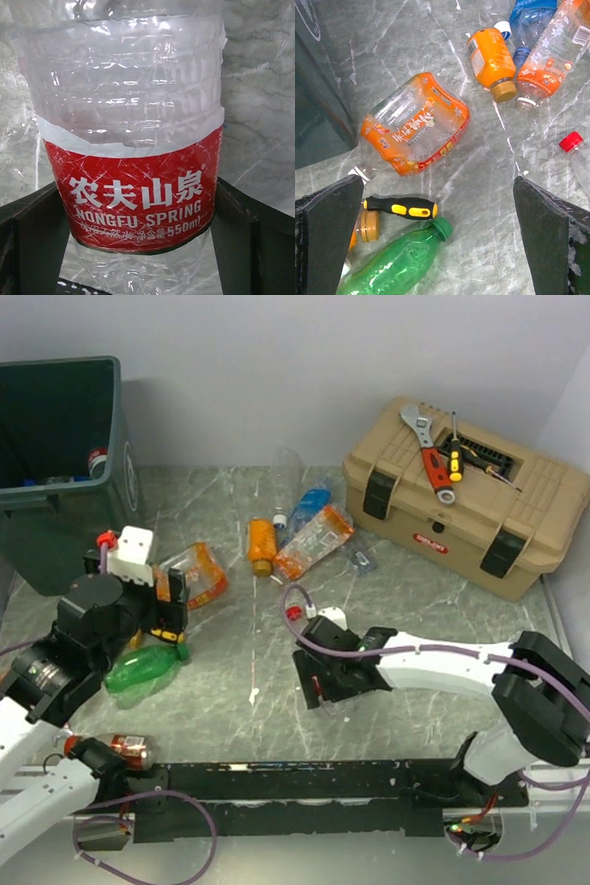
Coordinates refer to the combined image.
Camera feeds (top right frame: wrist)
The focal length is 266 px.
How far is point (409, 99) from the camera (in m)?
0.395
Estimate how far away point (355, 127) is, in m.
0.435
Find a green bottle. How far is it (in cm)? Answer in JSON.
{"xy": [397, 264], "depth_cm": 31.7}
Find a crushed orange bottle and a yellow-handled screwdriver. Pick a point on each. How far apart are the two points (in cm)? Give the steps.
Crushed orange bottle: at (416, 126), depth ≈ 38.4 cm
Yellow-handled screwdriver: at (399, 208), depth ≈ 36.3 cm
Difference across the image ≈ 11.4 cm
Depth difference = 38.4 - 36.3 = 2.1 cm
Straight-line distance = sqrt(difference across the image^2 + depth difference^2) = sqrt(11.4^2 + 2.1^2) = 11.6 cm
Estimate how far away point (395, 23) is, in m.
0.516
